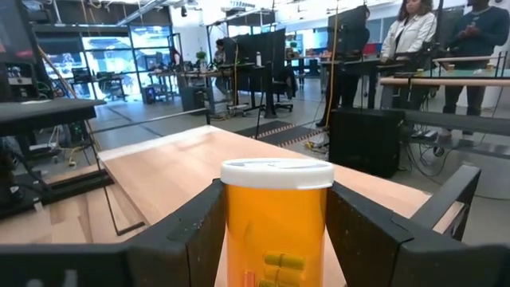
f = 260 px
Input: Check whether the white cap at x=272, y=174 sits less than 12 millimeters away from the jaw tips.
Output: No.
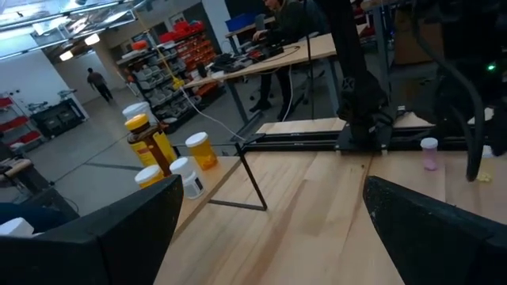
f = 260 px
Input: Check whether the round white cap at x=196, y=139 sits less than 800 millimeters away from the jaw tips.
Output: Yes.
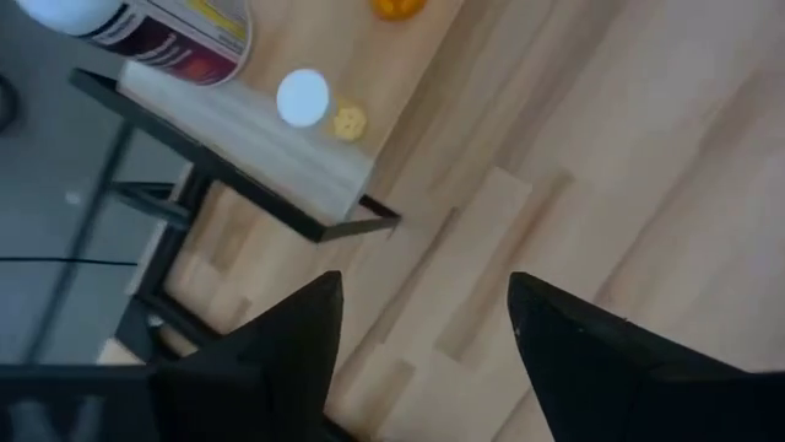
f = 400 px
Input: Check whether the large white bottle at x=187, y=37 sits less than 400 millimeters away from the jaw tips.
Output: Yes.
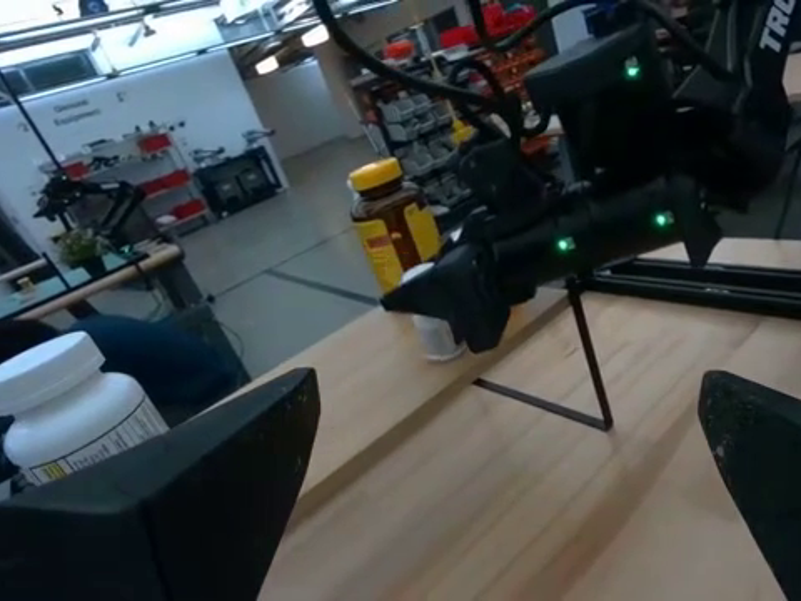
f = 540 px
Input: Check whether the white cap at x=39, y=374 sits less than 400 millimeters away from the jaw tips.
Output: Yes.
